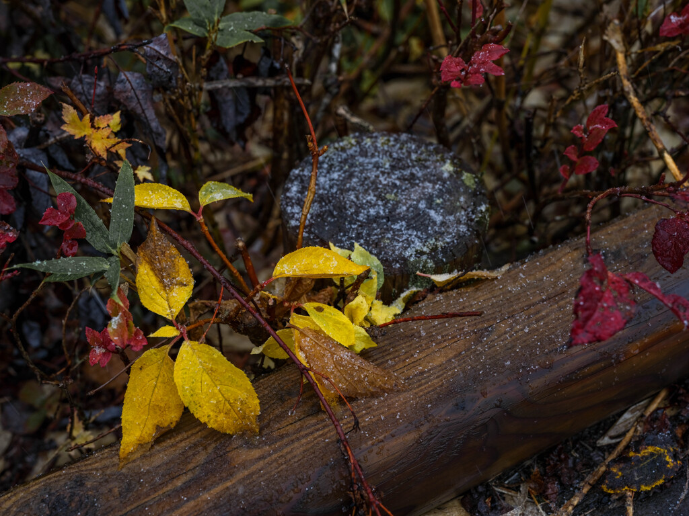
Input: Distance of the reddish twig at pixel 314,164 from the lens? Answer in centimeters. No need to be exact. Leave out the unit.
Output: 46
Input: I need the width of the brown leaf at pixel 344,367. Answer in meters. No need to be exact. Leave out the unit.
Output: 0.03
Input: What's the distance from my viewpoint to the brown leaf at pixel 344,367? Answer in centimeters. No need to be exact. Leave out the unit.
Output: 41
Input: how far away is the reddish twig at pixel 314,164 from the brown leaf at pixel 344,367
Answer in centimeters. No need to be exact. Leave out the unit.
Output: 13
